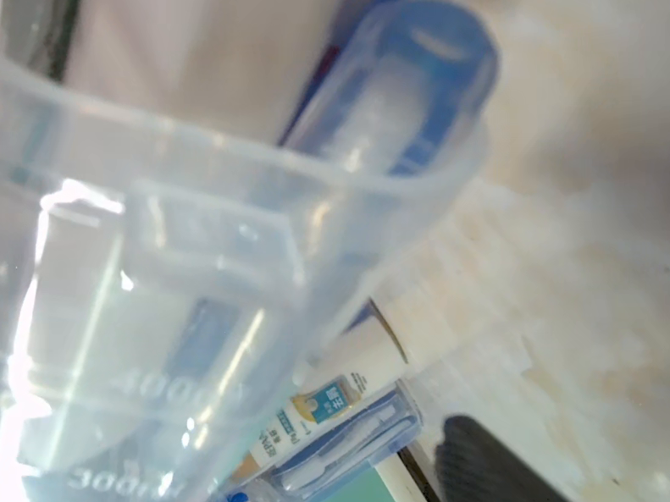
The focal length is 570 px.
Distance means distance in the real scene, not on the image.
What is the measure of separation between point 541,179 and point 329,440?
0.35 metres

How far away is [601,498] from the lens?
206 mm

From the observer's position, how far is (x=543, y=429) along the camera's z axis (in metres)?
0.22

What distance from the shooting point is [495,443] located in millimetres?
107

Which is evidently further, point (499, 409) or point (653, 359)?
point (499, 409)

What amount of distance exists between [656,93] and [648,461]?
99 mm

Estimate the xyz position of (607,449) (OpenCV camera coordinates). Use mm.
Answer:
(63, 44, 182)

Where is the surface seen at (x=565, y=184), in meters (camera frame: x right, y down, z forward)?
(0.040, -0.013, 0.121)

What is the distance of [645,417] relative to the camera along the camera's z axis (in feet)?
0.50

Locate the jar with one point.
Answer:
[119,349]

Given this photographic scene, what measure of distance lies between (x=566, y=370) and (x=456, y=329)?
2.71 inches

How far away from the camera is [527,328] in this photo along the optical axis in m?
0.18

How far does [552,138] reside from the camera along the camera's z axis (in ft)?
0.38

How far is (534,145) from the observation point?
0.399ft

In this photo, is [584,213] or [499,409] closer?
[584,213]

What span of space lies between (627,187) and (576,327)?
5.2cm

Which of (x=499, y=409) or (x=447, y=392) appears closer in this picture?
(x=499, y=409)

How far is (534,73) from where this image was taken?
0.354 feet
